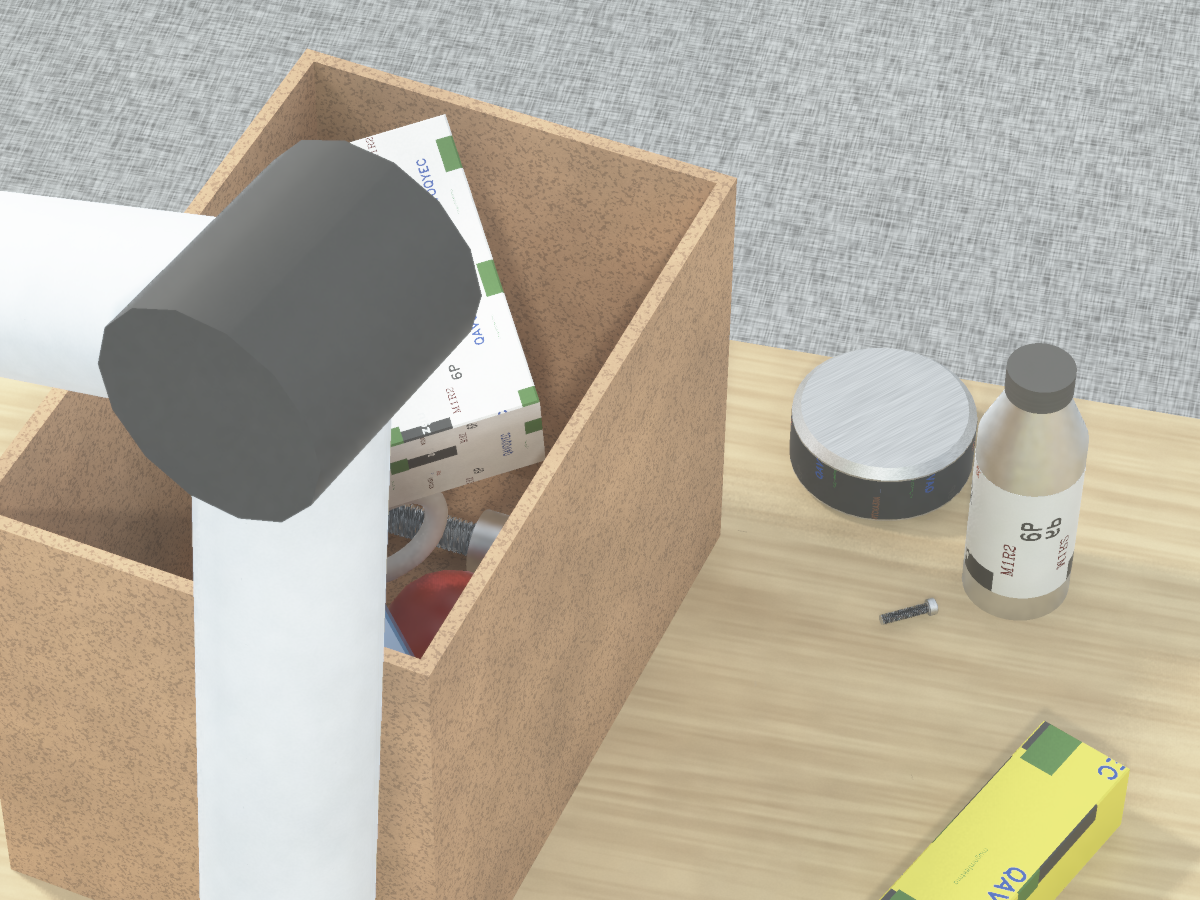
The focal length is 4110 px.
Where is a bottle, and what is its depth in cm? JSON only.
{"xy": [1026, 488], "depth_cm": 177.6}
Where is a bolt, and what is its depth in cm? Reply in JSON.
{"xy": [910, 612], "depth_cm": 183.3}
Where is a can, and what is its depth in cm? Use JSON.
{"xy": [882, 434], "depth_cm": 186.8}
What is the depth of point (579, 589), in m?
1.68
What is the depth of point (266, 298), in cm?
105.7
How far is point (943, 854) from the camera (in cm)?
169.7
